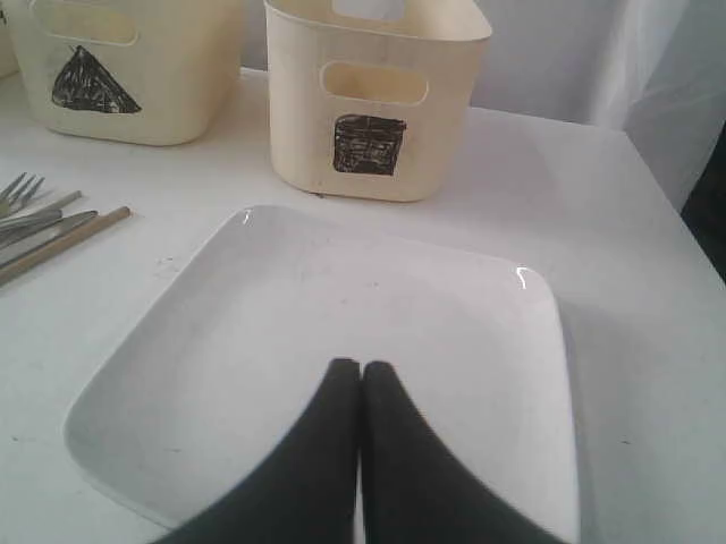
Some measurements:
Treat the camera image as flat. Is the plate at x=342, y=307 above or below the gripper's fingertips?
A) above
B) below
A
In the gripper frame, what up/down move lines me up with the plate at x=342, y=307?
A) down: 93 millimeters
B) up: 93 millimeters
A
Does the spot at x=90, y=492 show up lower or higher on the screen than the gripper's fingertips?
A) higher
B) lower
B
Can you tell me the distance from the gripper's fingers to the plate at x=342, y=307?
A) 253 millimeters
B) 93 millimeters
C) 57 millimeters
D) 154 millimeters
A
